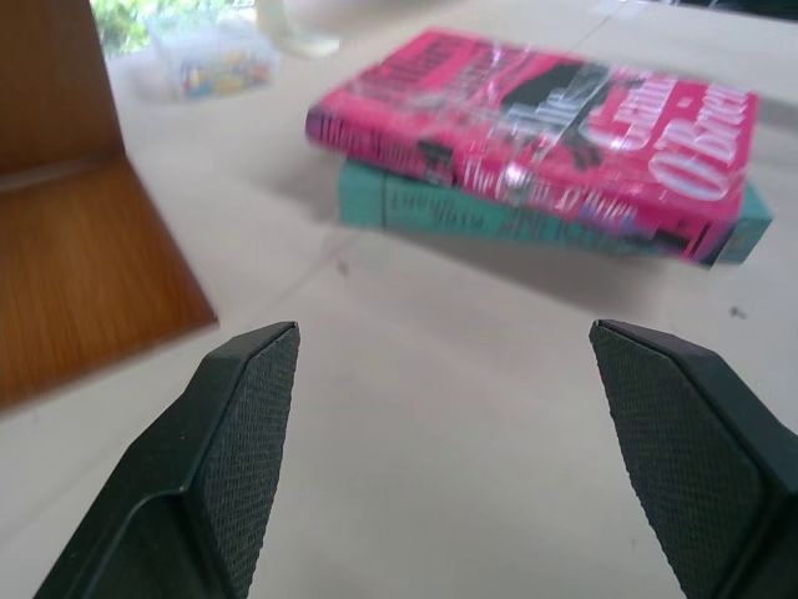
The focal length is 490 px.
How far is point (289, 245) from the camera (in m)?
0.287
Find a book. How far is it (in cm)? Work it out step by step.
Pixel: (630, 152)
Endpoints: (330, 91), (743, 181)
Size in pixels = sqrt((743 - 330)**2 + (181 - 91)**2) = 423 px
Physical size ~ 22.5 cm
Depth = focal length * physical size / size in pixels = 490 * 22.5 / 423 = 26.1 cm
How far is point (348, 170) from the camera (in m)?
0.280
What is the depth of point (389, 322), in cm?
25.1
